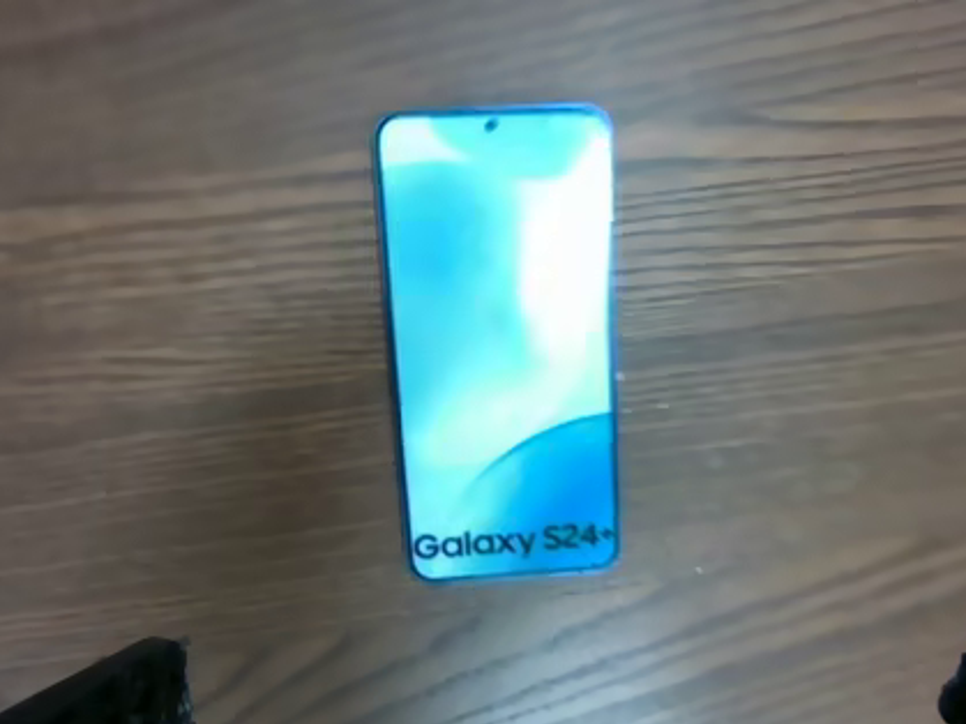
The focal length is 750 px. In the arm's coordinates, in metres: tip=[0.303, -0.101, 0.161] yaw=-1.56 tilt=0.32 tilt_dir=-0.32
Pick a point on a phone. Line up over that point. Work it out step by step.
Phone: pixel (494, 176)
Where the gripper would land: (497, 440)
Gap right in the image ≈ -0.001 m
Gap up in the image ≈ 0.087 m
Image right, in the arm's axes = (cos(yaw), sin(yaw)) = (cos(-1.56), sin(-1.56)) = (0.011, -1.000)
Image up, in the arm's axes = (-sin(yaw), cos(yaw)) = (1.000, 0.011)
Move = gap right · image right + gap up · image up = -0.001 · (0.011, -1.000) + 0.087 · (1.000, 0.011) = (0.087, 0.002) m
New position = tip + move = (0.303, -0.101) + (0.087, 0.002) = (0.390, -0.099) m
Length of the move = √(0.087² + 0.002²) = 0.087 m
Lined up already (within 0.02 m)? 0.087 ≥ 0.02, so no
